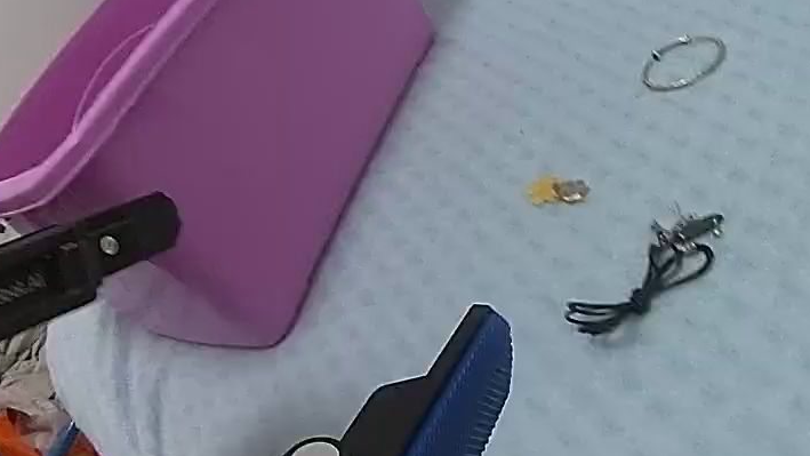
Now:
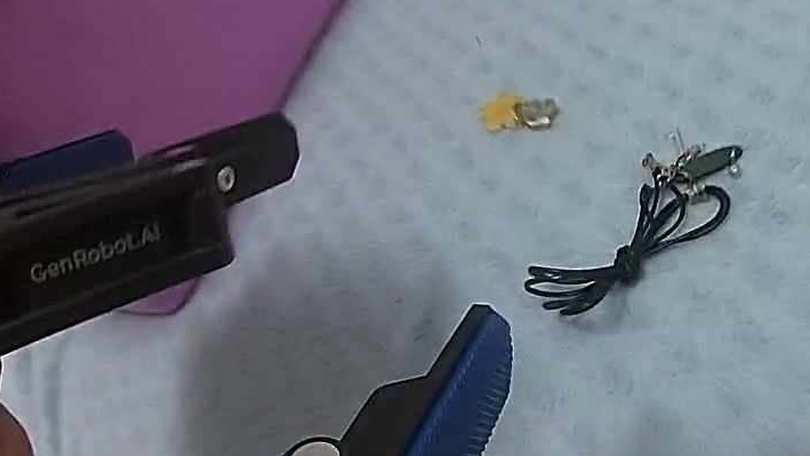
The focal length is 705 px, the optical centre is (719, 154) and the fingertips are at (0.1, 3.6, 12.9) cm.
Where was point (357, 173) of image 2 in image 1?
[429, 237]
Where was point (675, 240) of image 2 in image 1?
[673, 283]
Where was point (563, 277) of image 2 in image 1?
[592, 309]
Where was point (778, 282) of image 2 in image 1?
[747, 313]
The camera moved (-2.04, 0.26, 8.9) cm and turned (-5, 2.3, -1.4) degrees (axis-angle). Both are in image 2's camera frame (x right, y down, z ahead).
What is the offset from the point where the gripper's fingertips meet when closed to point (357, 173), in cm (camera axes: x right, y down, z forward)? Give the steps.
Match in image 1: (429, 237)
Lens distortion: too large to triangulate
Depth ≈ 28.6 cm
Right of the camera ≈ -16.2 cm
Down from the camera ≈ 0.8 cm
Offset = (right, down, depth) - fingertips = (-16.2, 0.8, 28.6) - (0.1, 3.6, 12.9) = (-16.3, -2.8, 15.7) cm
If I closed now, would that point be between the fingertips? no
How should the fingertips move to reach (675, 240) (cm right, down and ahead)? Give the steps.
Match in image 1: (673, 283)
Lens distortion: small
With the camera's turn undone = (673, 283) rotated by (5, -2.3, 1.4) degrees = (643, 219)
Parallax in x = 643 - 675 = -32 px
Pixels from centre = 643 - 719 = -76 px
Depth = (focal length * move right - pixels from centre * move ahead) / parallax = (705 * (-2.04) - (-76) * 8.9) / (-32) = (-1438.2 - (-676.4)) / (-32) = -761.8 / (-32) = 23.8 cm
Right of the camera = (x - centre x) * depth / focal length = (675 - 719) * 23.8 / 705 = -1.5 cm
Down from the camera = (y - centre y) * depth / focal length = (240 - 154) * 23.8 / 705 = 2.9 cm
Offset = (right, down, depth) - fingertips = (-1.5, 2.9, 23.8) - (0.1, 3.6, 12.9) = (-1.6, -0.7, 10.9) cm
If I closed now, would that point be between the fingertips? no
